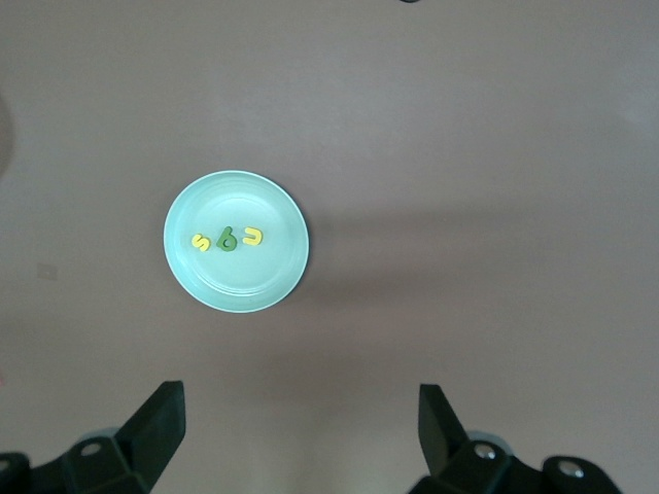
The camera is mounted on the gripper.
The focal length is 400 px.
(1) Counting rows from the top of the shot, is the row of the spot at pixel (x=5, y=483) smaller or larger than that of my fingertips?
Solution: larger
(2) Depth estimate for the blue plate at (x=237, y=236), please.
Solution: 0.562 meters
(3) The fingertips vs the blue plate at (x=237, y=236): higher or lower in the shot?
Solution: lower
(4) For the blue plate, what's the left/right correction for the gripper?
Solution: 0.119 meters left
